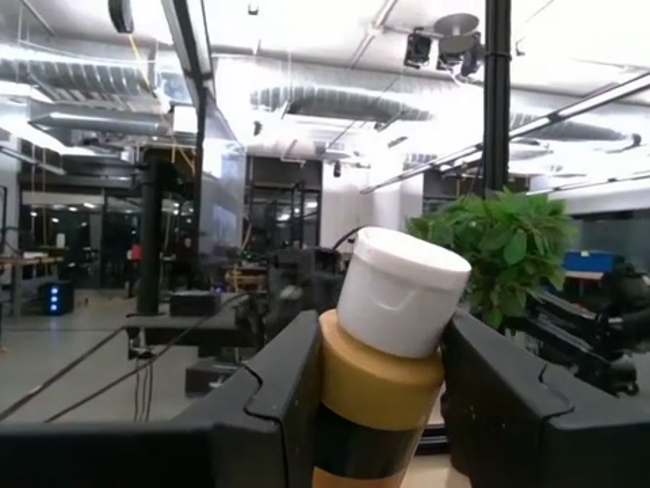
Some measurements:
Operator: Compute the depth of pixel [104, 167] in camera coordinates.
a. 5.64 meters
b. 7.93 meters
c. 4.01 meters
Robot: a
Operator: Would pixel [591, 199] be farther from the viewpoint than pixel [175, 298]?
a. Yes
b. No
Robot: a
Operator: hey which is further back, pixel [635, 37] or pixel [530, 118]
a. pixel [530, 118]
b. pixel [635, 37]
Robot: a
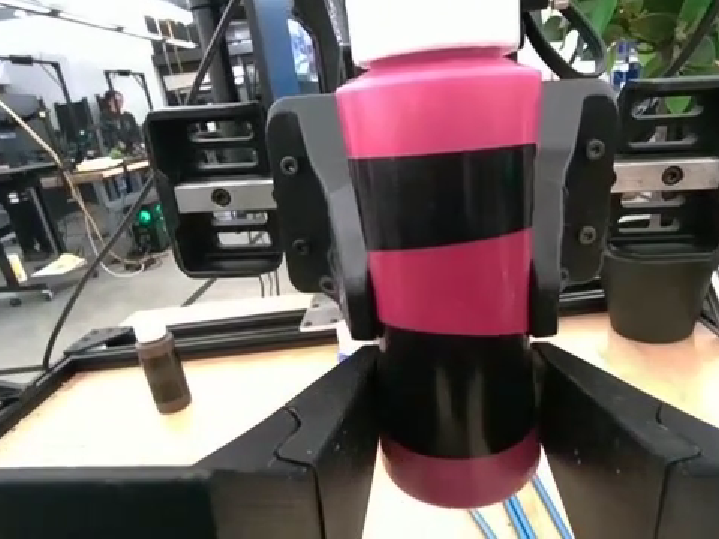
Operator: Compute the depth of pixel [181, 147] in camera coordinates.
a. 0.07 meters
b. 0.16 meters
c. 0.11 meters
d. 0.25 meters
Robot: b
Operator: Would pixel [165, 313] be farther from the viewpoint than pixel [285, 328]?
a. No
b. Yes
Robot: b
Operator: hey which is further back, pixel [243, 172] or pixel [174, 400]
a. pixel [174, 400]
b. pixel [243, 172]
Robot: a
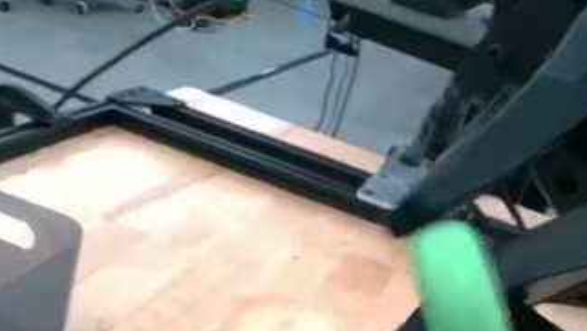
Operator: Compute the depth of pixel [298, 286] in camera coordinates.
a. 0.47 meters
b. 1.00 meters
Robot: a
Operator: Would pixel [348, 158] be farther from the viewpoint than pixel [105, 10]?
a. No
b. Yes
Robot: a
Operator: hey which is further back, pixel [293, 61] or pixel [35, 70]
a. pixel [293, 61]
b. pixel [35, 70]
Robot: a
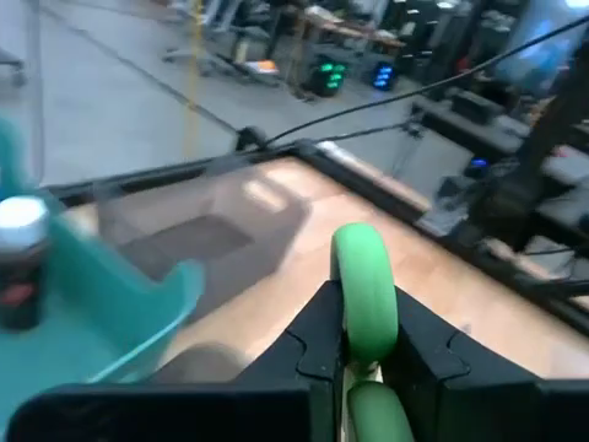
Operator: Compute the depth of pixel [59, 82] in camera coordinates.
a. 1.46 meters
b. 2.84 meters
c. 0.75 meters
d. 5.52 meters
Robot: b
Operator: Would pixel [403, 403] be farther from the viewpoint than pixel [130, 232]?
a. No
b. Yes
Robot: a
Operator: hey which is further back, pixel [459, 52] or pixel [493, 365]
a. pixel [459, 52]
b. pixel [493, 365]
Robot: a
